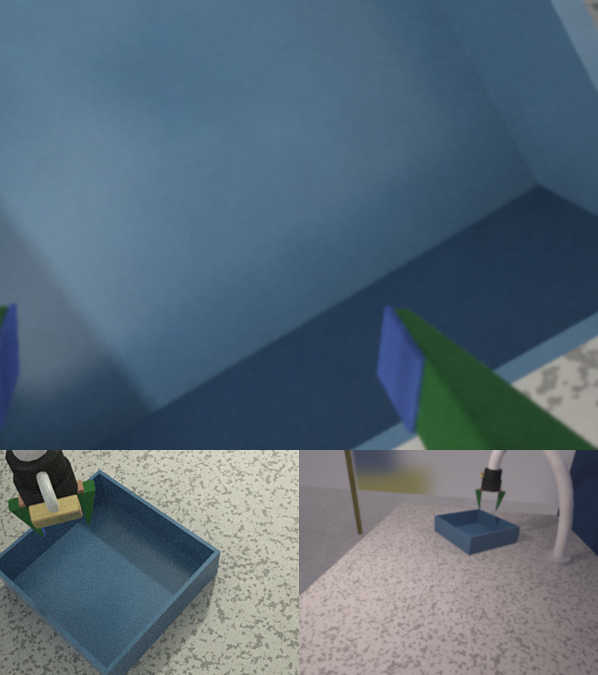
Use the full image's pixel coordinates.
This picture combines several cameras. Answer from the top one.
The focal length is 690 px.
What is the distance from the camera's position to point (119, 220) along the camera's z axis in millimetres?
257

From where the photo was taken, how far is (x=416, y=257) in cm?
28.6

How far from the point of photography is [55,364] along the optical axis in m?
0.272

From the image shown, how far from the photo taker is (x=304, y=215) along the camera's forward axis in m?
0.271

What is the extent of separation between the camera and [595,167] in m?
0.228

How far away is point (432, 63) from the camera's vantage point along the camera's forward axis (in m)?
0.260

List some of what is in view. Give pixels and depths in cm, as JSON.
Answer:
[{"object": "bin", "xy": [42, 63], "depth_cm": 23.0}]

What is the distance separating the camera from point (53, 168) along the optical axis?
0.801ft
